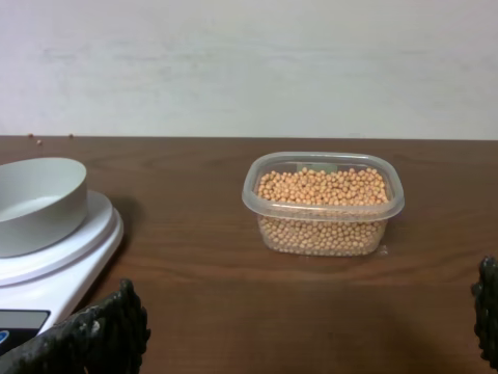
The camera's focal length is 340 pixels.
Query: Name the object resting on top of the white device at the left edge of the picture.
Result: It is a pale gray round bowl.
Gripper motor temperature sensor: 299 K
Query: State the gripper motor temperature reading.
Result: 299 K
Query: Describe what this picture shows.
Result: A clear plastic container of small tan beads or beans sits on a dark brown wooden table, with a pale round bowl on a white scale to the left and black gripper fingers at the lower edges.
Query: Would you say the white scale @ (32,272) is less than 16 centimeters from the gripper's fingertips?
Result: No
